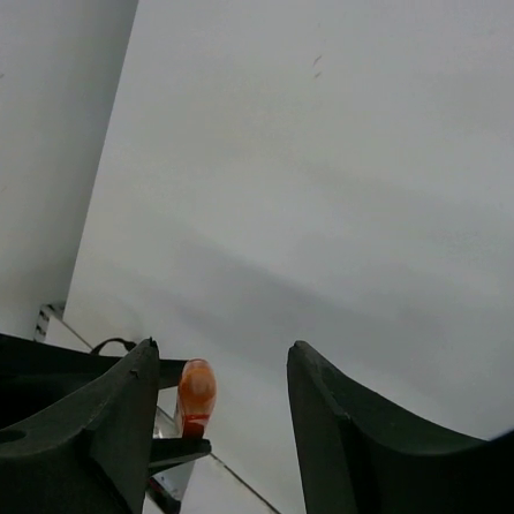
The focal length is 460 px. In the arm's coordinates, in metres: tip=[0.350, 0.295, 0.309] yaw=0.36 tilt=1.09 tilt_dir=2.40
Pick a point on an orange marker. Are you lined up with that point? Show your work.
Orange marker: pixel (196, 388)
Where the gripper would land, going straight down: (464, 321)
Offset right in the picture ≈ -0.006 m
Offset up in the picture ≈ -0.013 m
Picture right, in the arm's axes = (cos(yaw), sin(yaw)) = (cos(0.36), sin(0.36)) = (0.936, 0.352)
Picture up, in the arm's axes = (-sin(yaw), cos(yaw)) = (-0.352, 0.936)
Move = offset right × picture right + offset up × picture up = -0.006 × (0.936, 0.352) + (-0.013) × (-0.352, 0.936) = (-0.001, -0.014) m
New position = tip + move = (0.350, 0.295) + (-0.001, -0.014) = (0.349, 0.281) m
Length of the move = √((-0.001)² + (-0.014)²) = 0.014 m
Lined up (within 0.02 m)? 0.014 < 0.02, so yes
